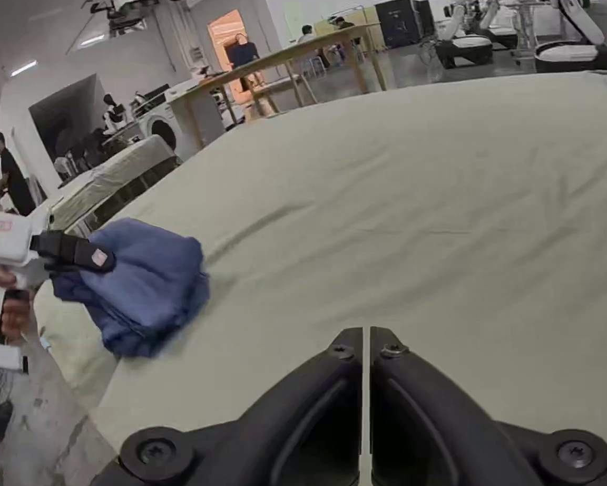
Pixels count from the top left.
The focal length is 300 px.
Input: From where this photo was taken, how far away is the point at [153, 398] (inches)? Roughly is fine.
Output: 11
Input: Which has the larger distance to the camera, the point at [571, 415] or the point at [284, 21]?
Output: point at [284, 21]
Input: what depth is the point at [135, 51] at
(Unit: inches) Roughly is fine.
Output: 225
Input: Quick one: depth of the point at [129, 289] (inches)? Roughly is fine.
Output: 13
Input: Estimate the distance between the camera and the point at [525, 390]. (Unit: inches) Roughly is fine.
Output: 6
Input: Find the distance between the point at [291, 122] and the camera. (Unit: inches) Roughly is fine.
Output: 39
